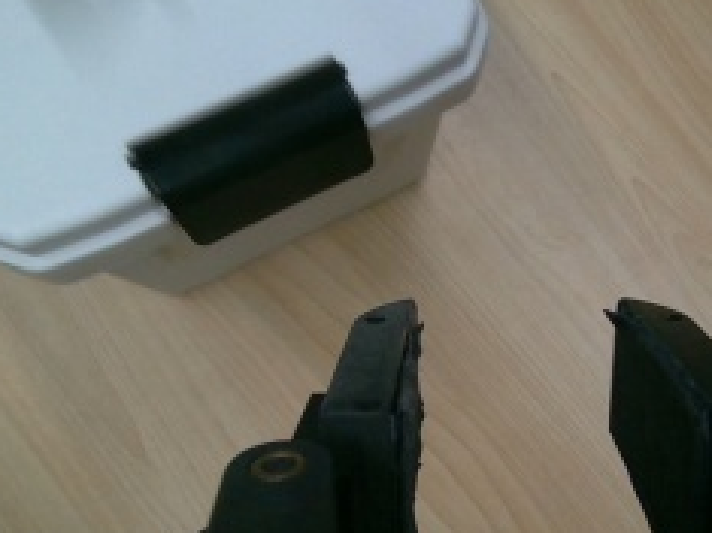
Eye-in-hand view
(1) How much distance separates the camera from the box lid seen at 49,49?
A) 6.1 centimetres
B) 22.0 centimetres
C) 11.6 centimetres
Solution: B
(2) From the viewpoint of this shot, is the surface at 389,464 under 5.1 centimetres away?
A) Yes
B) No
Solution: B
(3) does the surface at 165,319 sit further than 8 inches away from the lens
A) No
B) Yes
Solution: B
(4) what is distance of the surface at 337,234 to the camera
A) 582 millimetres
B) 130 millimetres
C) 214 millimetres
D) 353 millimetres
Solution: D
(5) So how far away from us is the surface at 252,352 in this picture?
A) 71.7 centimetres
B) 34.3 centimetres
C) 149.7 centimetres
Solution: B
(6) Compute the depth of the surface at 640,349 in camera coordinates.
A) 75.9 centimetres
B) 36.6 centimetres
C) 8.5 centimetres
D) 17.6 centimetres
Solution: C
